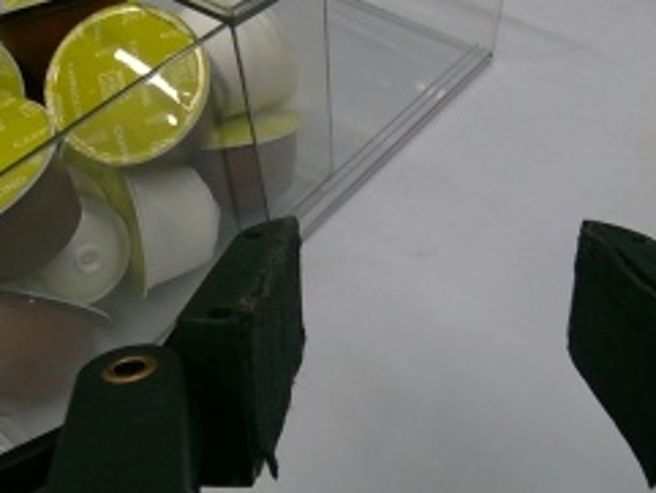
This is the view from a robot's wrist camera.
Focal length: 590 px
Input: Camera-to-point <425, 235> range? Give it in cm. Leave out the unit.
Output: 25.6
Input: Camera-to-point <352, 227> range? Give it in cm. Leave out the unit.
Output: 26.1
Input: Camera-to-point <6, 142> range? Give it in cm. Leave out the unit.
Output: 16.0
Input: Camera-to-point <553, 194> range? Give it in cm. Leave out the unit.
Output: 26.8
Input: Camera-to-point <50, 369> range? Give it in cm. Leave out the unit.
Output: 18.7
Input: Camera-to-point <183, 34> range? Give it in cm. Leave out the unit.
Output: 19.2
